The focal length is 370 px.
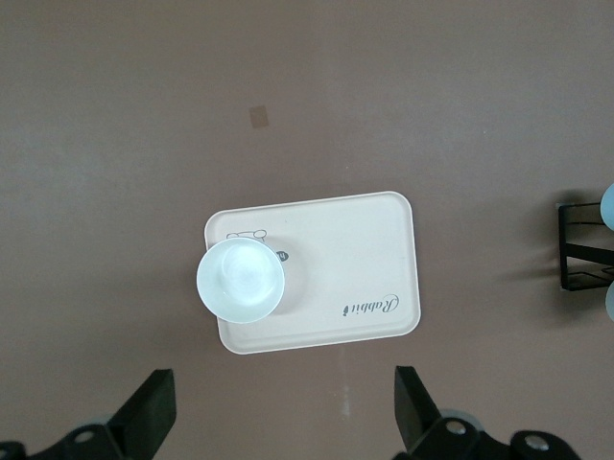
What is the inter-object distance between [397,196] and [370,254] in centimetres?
9.4

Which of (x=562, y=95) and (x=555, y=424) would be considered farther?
(x=555, y=424)

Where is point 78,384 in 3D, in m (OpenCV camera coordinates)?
(-0.359, 0.234, 0.571)

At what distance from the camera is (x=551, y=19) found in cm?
52.6

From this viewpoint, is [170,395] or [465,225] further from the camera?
[465,225]

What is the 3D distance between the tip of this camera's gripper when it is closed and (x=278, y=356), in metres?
0.428

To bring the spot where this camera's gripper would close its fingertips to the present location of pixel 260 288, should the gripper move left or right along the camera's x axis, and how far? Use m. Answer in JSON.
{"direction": "left", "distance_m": 0.062}

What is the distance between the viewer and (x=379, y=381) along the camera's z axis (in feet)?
1.899

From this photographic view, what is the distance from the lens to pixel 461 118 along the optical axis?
1.768 feet

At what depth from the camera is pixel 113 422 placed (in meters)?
0.115

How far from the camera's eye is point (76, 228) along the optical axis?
1.795 ft

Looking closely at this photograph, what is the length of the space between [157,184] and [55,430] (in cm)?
42.0

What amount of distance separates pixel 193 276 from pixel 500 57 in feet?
1.809

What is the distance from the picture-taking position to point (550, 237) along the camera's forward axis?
560 mm

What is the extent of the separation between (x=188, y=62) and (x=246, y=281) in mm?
323

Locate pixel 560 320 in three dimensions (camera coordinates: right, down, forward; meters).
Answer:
(0.390, 0.135, 0.574)

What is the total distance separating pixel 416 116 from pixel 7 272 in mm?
650

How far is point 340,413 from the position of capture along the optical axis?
0.583 m

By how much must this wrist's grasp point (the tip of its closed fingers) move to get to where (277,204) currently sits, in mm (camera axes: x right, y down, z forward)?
(-37, -106, 383)

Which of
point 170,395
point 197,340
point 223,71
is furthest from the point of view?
point 197,340

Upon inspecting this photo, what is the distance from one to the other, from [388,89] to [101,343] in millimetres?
574

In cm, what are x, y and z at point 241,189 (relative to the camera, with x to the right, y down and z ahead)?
(-10.1, -6.6, 54.5)

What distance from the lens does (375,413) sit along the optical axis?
58.4 centimetres

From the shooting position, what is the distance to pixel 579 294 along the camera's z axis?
0.570 meters

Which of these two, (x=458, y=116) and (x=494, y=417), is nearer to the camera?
(x=458, y=116)

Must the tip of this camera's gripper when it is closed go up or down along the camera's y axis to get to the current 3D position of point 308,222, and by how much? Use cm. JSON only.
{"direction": "up", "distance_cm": 7.9}

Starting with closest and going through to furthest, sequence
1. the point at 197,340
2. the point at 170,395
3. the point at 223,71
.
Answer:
the point at 170,395, the point at 223,71, the point at 197,340
